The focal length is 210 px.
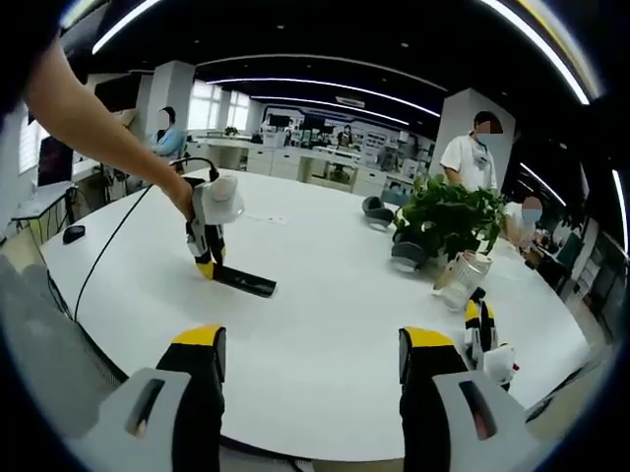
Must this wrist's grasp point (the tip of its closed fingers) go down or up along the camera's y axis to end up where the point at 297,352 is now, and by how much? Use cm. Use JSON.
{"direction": "down", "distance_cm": 12.1}

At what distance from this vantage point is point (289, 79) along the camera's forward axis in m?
3.15

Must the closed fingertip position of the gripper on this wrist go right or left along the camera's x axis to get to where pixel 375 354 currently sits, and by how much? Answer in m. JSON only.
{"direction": "right", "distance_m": 0.091}

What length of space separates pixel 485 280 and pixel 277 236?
76.1 centimetres

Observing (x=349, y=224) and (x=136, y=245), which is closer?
(x=136, y=245)

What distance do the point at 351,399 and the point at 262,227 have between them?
51.1 cm

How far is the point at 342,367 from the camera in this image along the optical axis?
0.875ft

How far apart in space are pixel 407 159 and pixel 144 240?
3.04 m

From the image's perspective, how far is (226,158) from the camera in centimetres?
302.7

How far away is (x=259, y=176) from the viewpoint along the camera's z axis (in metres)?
1.16

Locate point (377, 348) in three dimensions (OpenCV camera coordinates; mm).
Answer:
(109, 191, 305)

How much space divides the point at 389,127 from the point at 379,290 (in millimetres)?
4893

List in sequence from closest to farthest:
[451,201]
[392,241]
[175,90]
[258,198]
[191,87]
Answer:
[451,201], [392,241], [258,198], [175,90], [191,87]

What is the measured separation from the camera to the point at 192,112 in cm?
320.2

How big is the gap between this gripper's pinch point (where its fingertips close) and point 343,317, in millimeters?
256

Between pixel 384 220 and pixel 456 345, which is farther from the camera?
pixel 384 220

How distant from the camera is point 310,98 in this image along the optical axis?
418.3 centimetres

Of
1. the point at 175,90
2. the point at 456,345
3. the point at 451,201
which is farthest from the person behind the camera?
the point at 175,90

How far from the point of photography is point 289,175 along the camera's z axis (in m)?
2.50

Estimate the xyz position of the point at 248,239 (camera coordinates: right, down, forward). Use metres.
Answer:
(-0.173, 0.007, 0.536)

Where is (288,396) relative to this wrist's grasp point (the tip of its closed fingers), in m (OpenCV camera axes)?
(-0.043, 0.155, 0.084)

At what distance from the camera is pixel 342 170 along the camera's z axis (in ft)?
11.75

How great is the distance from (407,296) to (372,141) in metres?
4.57

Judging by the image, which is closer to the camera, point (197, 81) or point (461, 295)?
point (461, 295)

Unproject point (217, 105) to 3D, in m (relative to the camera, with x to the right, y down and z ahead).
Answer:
(-2.330, -3.174, 3.896)

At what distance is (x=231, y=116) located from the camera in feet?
14.14

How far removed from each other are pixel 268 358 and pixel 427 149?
510.9cm
